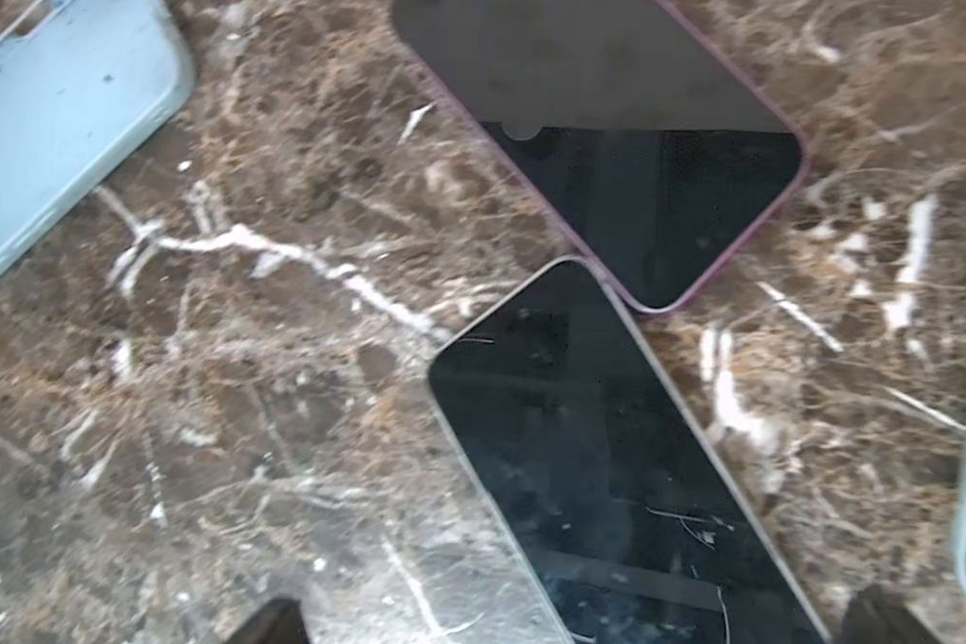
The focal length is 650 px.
Assuming the gripper does not move, does the purple-rimmed phone at pixel <647, 140> need to slide leftward to line up with it? Reply YES or NO.

YES

Of the light blue phone case at pixel <70, 88> and the black-screened phone at pixel <679, 606>, which is farther away from the fingertips on the gripper?

light blue phone case

On the screen, to get to the black-screened phone at pixel <679, 606>, which vertical direction does the purple-rimmed phone at pixel <647, 140> need to take?

down

